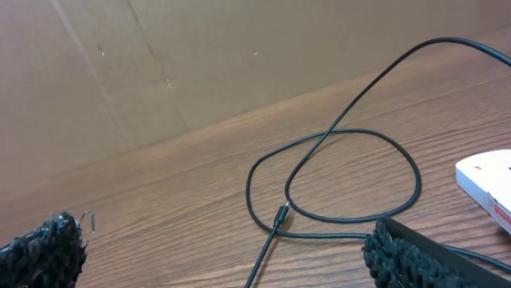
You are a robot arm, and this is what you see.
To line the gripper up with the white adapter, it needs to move 23.8cm right.
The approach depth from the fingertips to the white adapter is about 15.5cm.
